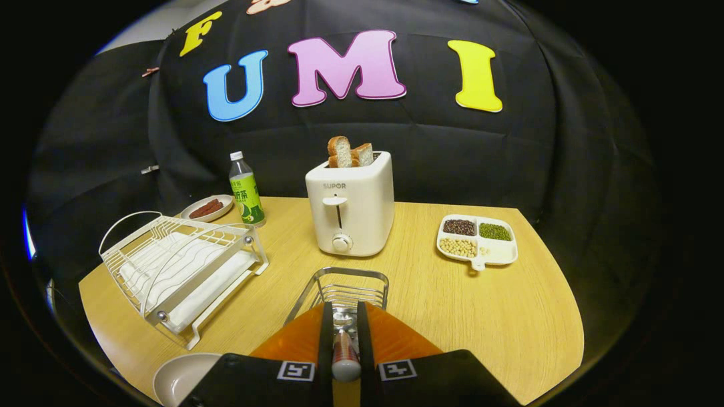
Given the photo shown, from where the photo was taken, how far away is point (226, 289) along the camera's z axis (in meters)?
0.280

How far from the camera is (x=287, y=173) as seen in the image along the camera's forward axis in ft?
2.368

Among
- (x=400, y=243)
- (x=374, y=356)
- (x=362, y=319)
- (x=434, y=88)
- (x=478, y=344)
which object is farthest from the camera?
(x=434, y=88)

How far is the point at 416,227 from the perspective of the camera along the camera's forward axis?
1.495 feet

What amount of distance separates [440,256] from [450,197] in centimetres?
37.9

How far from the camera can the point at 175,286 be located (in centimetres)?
26.9

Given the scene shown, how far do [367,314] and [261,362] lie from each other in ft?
0.248

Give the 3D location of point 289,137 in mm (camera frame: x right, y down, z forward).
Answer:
(-231, -253, 659)

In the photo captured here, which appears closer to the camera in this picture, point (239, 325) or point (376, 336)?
point (376, 336)

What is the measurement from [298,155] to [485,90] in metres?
0.656

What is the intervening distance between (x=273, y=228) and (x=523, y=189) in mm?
813

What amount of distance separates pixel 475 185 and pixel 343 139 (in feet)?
1.520

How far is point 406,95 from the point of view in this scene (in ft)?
1.826

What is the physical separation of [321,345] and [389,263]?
0.914 ft

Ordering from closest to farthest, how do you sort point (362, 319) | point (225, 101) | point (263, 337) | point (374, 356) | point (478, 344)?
point (374, 356) < point (362, 319) < point (478, 344) < point (263, 337) < point (225, 101)

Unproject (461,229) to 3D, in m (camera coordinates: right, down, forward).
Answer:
(0.194, 0.056, 0.392)

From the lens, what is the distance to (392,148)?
63.3 cm

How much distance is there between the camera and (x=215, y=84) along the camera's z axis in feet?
1.924

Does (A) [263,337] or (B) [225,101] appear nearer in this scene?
(A) [263,337]

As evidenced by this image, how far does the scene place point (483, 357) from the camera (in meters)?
0.154

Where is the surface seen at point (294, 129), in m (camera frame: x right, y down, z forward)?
(-0.212, -0.276, 0.645)

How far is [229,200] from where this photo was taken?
0.661 meters

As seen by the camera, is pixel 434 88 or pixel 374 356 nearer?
pixel 374 356
